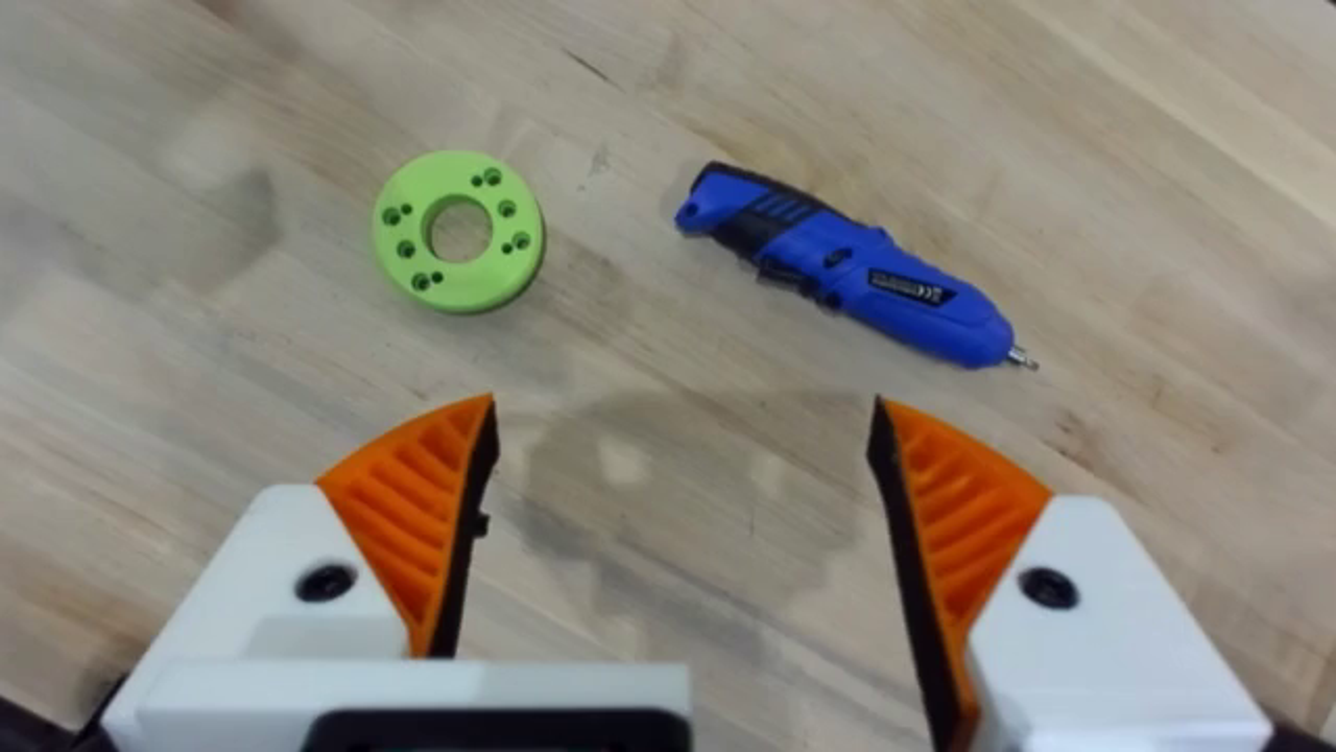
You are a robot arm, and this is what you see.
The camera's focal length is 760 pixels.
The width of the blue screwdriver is 49 mm.
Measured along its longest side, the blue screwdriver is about 205 mm.
